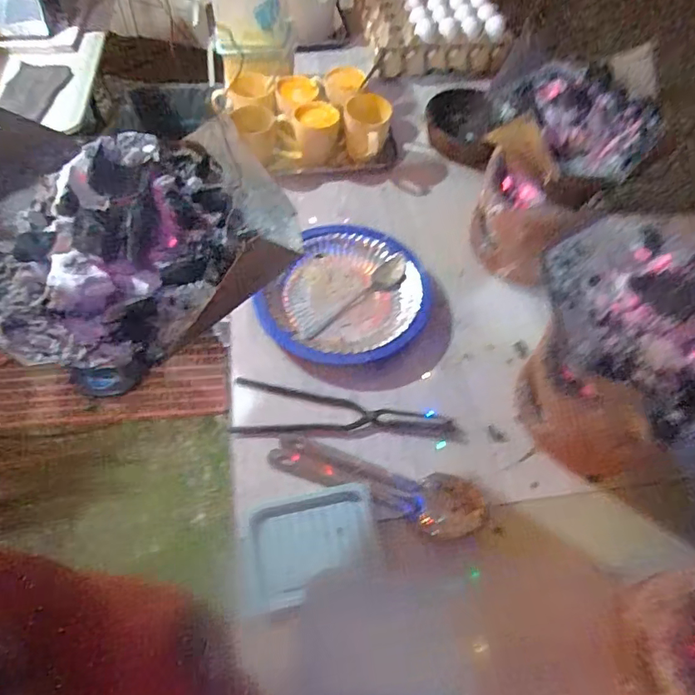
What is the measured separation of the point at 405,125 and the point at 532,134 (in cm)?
46.1

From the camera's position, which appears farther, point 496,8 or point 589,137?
point 496,8

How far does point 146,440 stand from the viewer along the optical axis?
4.725 feet

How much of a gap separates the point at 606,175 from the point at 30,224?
59.5 centimetres

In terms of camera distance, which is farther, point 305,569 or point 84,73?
point 84,73

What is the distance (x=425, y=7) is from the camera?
1.035 m

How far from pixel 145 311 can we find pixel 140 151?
152mm

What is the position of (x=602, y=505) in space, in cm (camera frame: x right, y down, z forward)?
(30.7, 19.0, 60.2)

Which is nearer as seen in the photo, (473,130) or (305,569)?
(305,569)

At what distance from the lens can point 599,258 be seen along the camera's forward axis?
0.527 m

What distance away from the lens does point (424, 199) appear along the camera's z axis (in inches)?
35.54

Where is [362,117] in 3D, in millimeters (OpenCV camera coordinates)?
(26, -394, 856)

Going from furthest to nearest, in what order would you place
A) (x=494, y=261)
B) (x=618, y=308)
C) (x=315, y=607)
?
(x=494, y=261) → (x=315, y=607) → (x=618, y=308)

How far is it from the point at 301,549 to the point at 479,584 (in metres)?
0.199

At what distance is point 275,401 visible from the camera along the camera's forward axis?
66.9 centimetres

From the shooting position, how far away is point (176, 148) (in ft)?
1.641

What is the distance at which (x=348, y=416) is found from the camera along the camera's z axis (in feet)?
2.167

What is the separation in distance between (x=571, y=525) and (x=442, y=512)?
151 mm

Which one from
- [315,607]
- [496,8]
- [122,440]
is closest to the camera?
[315,607]

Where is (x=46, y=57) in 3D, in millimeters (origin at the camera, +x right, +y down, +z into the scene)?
(-680, -654, 1127)

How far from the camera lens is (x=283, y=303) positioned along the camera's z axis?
736 mm

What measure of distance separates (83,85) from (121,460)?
97.3cm

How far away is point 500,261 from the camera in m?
0.763
